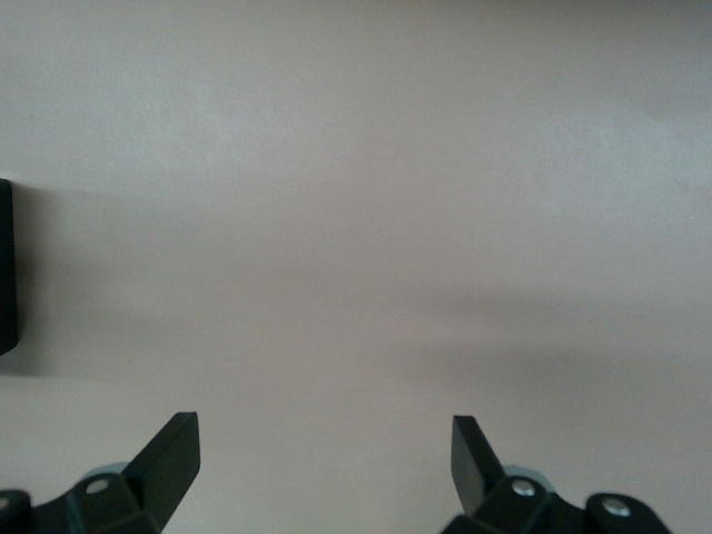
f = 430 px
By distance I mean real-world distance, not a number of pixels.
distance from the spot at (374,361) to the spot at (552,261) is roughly 26 centimeters
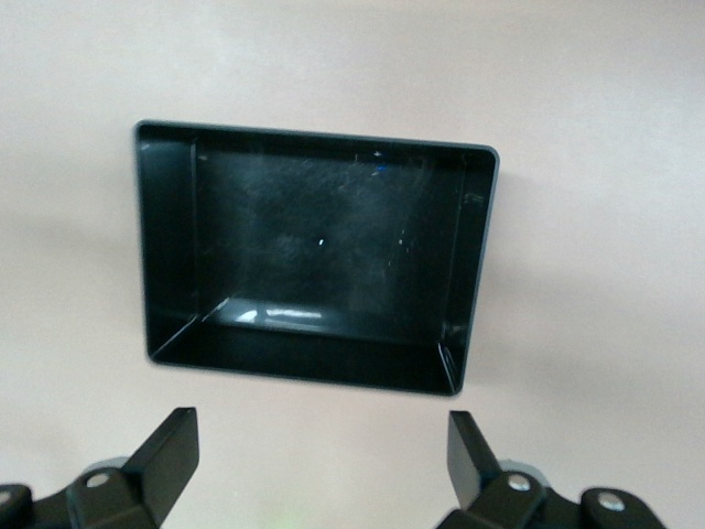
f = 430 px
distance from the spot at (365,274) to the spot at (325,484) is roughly 30 centimeters
